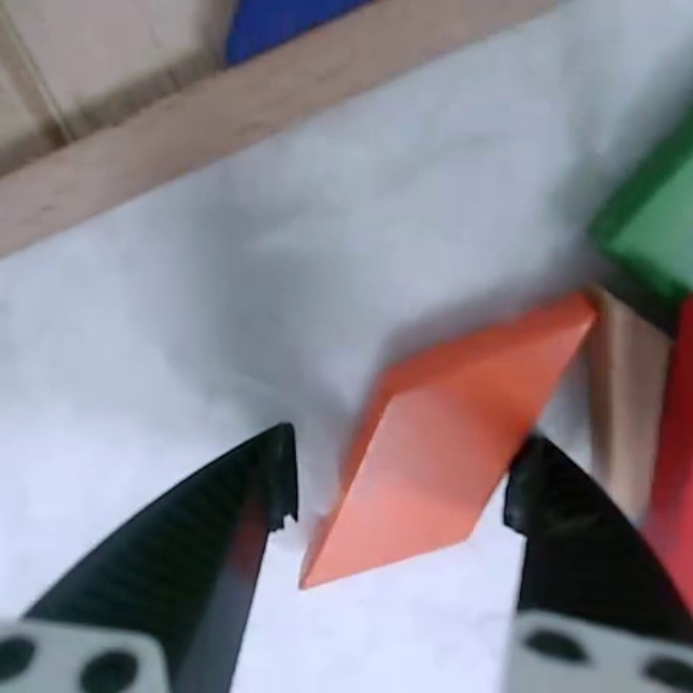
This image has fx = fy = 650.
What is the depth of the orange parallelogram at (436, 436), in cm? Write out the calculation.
Actual size: about 2.9 cm
Opposite edges: (371, 398), (503, 476)
Size in pixels = sqrt((503 - 371)^2 + (476 - 398)^2) = 153 px
Depth = focal length * actual size / size in pixels = 650 * 2.9 / 153 = 12.3 cm
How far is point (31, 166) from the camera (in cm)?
10.1
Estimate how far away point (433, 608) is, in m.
0.138
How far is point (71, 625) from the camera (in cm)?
7.8
